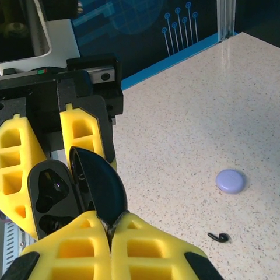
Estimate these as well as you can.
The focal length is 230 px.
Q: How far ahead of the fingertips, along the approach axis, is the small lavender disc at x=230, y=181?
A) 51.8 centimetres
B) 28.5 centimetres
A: B
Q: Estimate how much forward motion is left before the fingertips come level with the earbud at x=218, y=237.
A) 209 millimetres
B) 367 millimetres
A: A
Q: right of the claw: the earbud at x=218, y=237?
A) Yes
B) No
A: A
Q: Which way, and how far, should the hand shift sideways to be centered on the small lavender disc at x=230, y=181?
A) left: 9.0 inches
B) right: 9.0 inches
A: B
